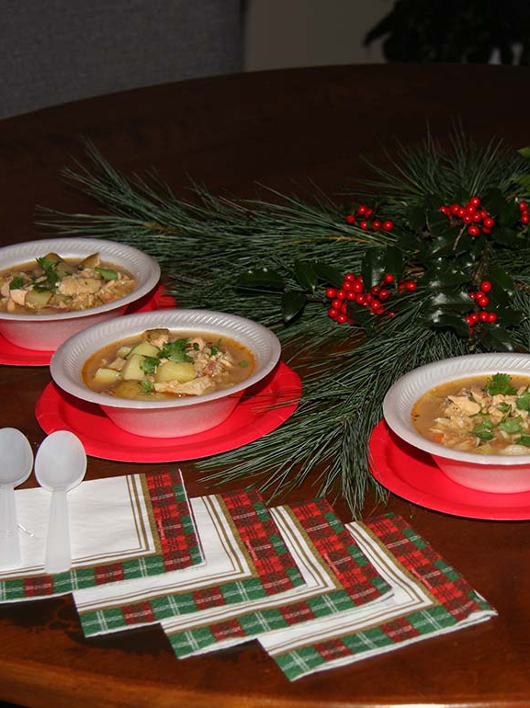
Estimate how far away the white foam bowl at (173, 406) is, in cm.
114.0
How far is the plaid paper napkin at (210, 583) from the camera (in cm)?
93.1
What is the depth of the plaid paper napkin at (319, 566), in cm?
91.1
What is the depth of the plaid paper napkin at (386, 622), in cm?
87.7
